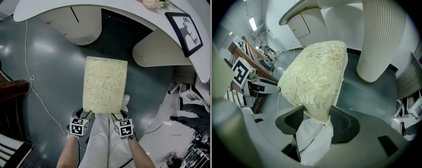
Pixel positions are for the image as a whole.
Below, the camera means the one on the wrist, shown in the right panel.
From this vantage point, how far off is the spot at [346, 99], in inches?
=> 17.2
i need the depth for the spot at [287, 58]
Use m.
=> 1.825
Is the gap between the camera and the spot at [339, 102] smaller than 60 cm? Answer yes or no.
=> Yes
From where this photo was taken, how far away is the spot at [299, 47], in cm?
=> 157.0
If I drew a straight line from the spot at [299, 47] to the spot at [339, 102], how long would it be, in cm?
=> 207.8
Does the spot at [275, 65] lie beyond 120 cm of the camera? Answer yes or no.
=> Yes
